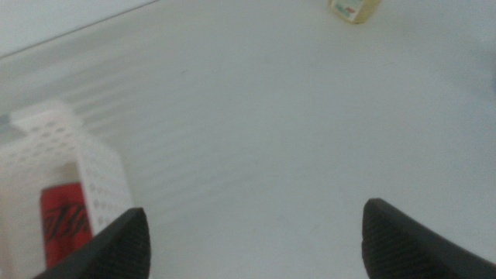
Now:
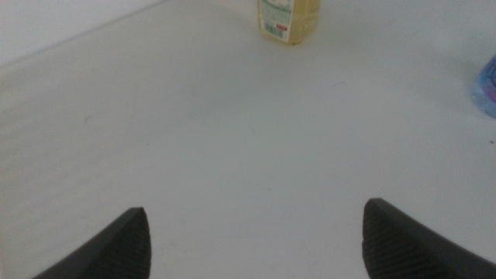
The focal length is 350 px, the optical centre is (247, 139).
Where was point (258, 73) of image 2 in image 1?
[323, 45]
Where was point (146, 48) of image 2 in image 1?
[230, 12]
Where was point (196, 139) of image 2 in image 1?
[269, 98]
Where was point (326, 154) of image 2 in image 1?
[371, 122]
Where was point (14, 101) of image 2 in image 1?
[124, 49]
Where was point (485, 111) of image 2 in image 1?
out of view
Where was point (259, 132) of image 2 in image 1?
[319, 98]
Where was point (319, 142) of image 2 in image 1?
[366, 112]
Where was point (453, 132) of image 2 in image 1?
[474, 115]
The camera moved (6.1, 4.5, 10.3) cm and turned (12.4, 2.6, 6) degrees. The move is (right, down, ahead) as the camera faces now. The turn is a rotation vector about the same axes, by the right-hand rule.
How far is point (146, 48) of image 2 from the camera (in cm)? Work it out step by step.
In image 1: (230, 12)
Lens distortion: small
Corrected for the turn = (230, 12) rotated by (-12.4, -2.6, -6) degrees = (207, 95)
Shift in x = 207 - 146 = 61 px
Pixels from centre = 207 - 247 = -40 px
Depth = (focal length · move right - pixels from centre · move ahead) / shift = (350 · 6.1 - (-40) · 10.3) / 61 = (2135 - (-412)) / 61 = 2547 / 61 = 41.8 cm
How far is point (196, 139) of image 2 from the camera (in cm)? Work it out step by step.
In image 1: (269, 98)
Lens distortion: small
Corrected for the turn = (269, 98) rotated by (-12.4, -2.6, -6) degrees = (253, 173)
Shift in x = 253 - 196 = 57 px
Pixels from centre = 253 - 247 = 6 px
Depth = (focal length · move right - pixels from centre · move ahead) / shift = (350 · 6.1 - 6 · 10.3) / 57 = (2135 - 61.8) / 57 = 2073.2 / 57 = 36.4 cm
